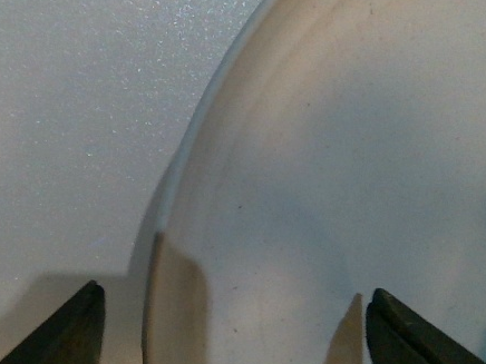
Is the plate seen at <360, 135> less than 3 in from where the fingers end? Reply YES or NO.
YES

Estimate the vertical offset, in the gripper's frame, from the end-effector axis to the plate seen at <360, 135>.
1.3 in up

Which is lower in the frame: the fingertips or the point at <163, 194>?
the fingertips

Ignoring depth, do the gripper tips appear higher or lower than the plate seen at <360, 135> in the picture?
lower

